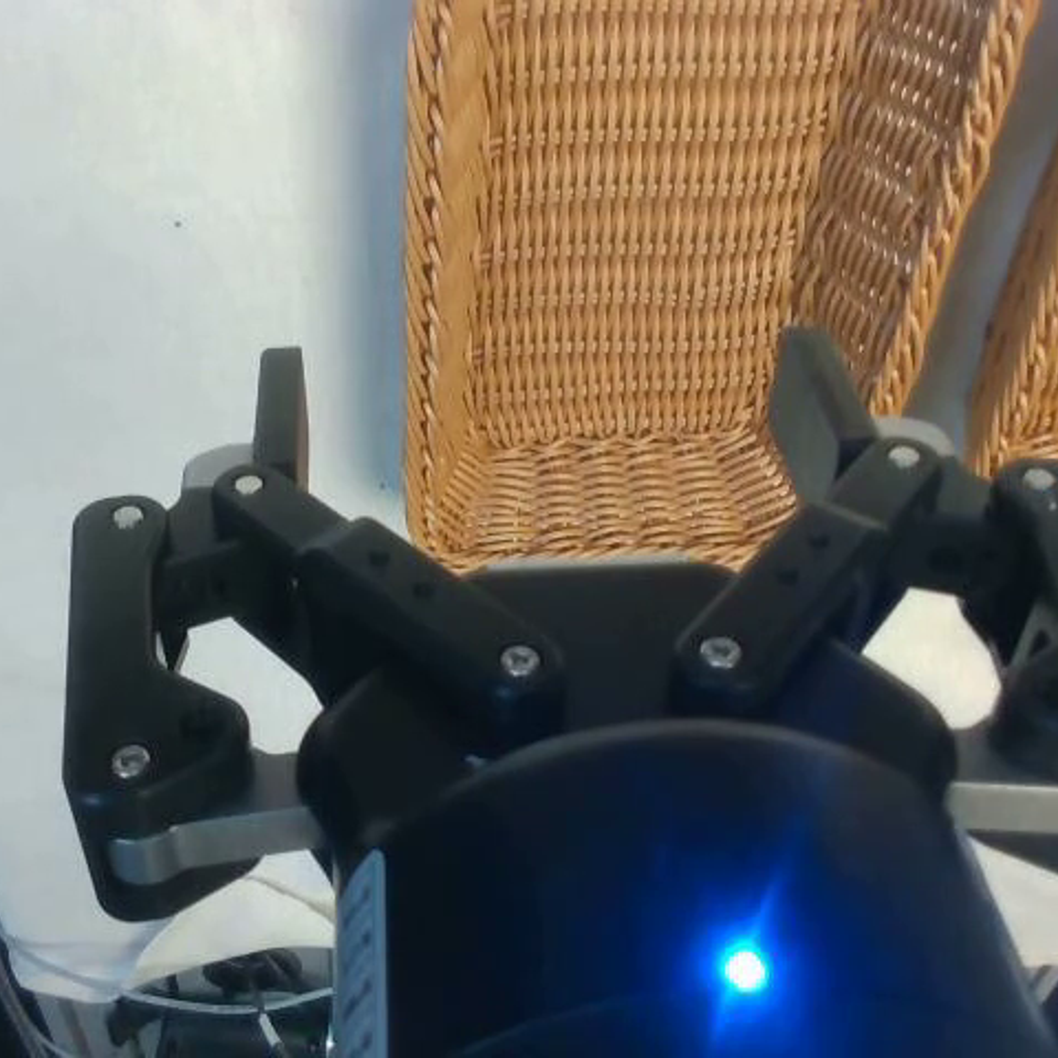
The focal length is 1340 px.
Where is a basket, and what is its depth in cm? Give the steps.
Pixel: (653, 181)
Edge pixels: (406, 284), (940, 284)
Size in the image = 940 − 406 = 534 px
Actual size ≈ 19.7 cm
Distance = focal length × actual size ÷ size in the image = 1340 × 19.7 ÷ 534 = 49.4 cm
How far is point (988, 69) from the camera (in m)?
0.437
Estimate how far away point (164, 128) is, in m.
0.502
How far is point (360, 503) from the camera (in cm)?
64.7
